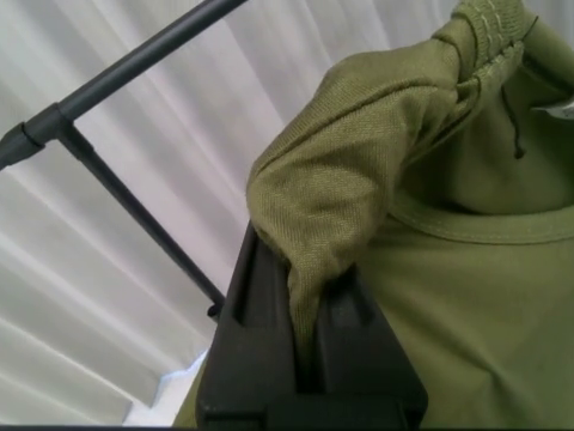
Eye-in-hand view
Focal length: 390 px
- In terms of distance to the camera, which is greater: point (x=175, y=394) or point (x=7, y=195)?
- Point (x=175, y=394).
- What's the range from the camera to point (x=93, y=350)? [cm]
- 124.9 centimetres.
- Point (x=189, y=234): more than 50 centimetres from the lens or not? Yes or no?
- Yes.
- Could you work out the distance between point (x=7, y=189) and point (x=93, y=350)? [cm]
- 61.4 centimetres.
- Range to point (x=7, y=189)? [cm]
- 93.7 centimetres.
- what's the gap in depth from point (x=42, y=123) to point (x=96, y=308)
[cm]
- 78.4 centimetres.
